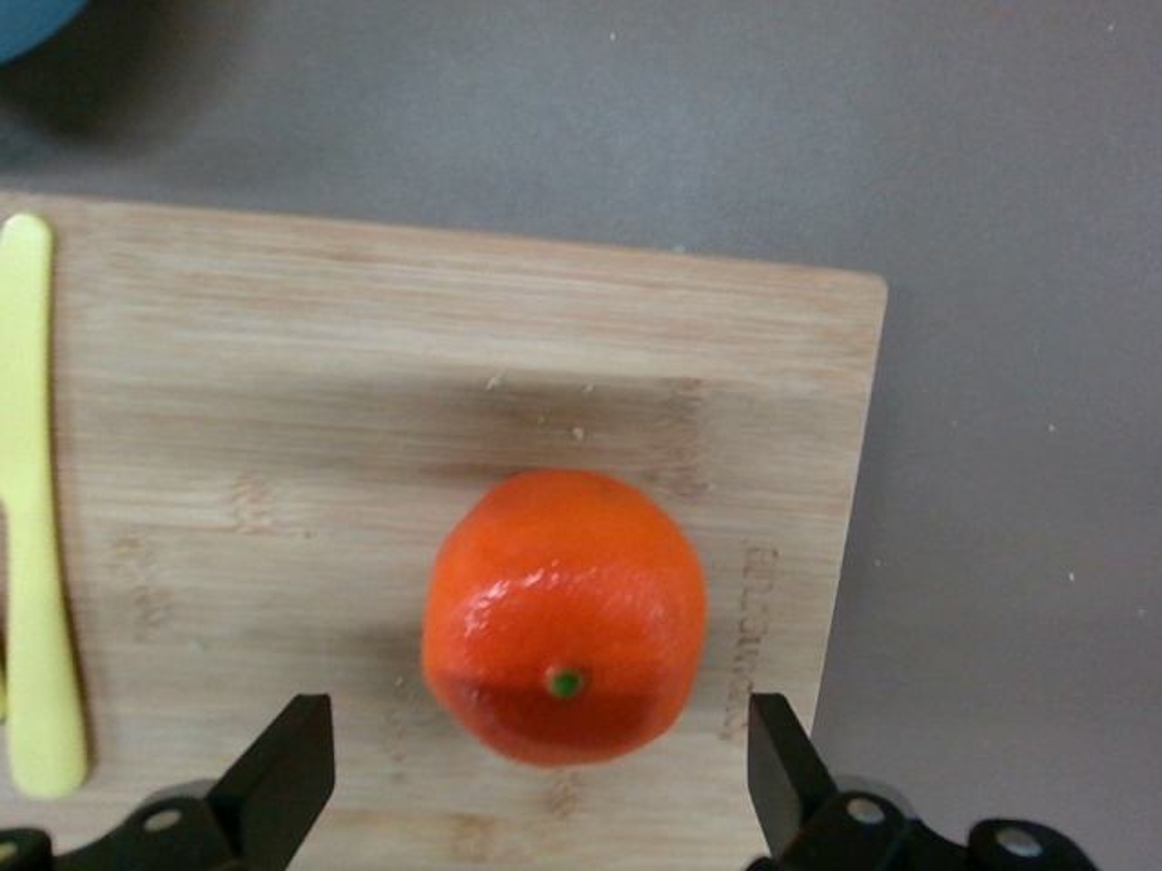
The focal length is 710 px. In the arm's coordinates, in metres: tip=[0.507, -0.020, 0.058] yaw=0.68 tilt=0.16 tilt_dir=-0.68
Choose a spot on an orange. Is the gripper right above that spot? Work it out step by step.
Orange: pixel (567, 616)
Going straight down, the gripper lands at: (542, 709)
Offset right in the image ≈ 0.005 m
Offset up in the image ≈ 0.024 m
Image right, in the arm's axes = (cos(yaw), sin(yaw)) = (cos(0.68), sin(0.68)) = (0.778, 0.629)
Image up, in the arm's axes = (-sin(yaw), cos(yaw)) = (-0.629, 0.778)
Move = offset right * image right + offset up * image up = 0.005 * (0.778, 0.629) + 0.024 * (-0.629, 0.778) = (-0.011, 0.022) m
Goal = tip + move = (0.507, -0.020) + (-0.011, 0.022) = (0.496, 0.002) m
Length of the move = sqrt((-0.011)^2 + 0.022^2) = 0.025 m
Lined up (within 0.02 m)? 0.025 >= 0.02, so no
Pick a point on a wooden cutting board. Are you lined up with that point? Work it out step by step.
Wooden cutting board: pixel (293, 394)
Going straight down, the gripper lands at: (542, 709)
Offset right in the image ≈ -0.071 m
Offset up in the image ≈ 0.066 m
Image right, in the arm's axes = (cos(yaw), sin(yaw)) = (cos(0.68), sin(0.68)) = (0.778, 0.629)
Image up, in the arm's axes = (-sin(yaw), cos(yaw)) = (-0.629, 0.778)
Move = offset right * image right + offset up * image up = -0.071 * (0.778, 0.629) + 0.066 * (-0.629, 0.778) = (-0.097, 0.007) m
Goal = tip + move = (0.507, -0.020) + (-0.097, 0.007) = (0.410, -0.013) m
Length of the move = sqrt((-0.097)^2 + 0.007^2) = 0.097 m
Lined up (within 0.02 m)? 0.097 >= 0.02, so no
